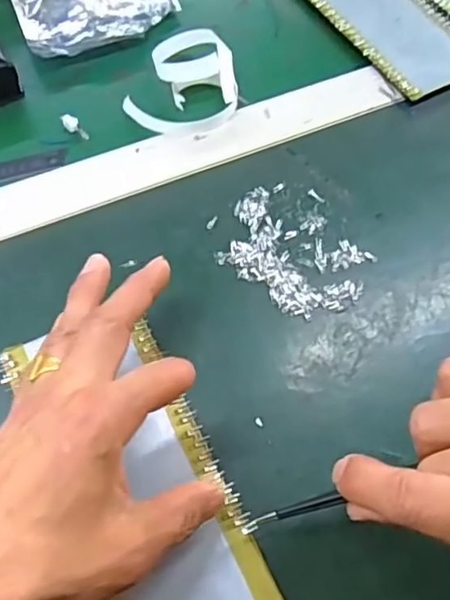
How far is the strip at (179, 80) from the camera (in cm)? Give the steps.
Endpoints: (123, 100), (238, 100)
Physical size ≈ 8.4 cm
Apparent size = 238 − 123 = 115 px
Focal length ≈ 580 px
Distance from the camera = focal length × physical size ÷ apparent size = 580 × 8.4 ÷ 115 = 42.4 cm
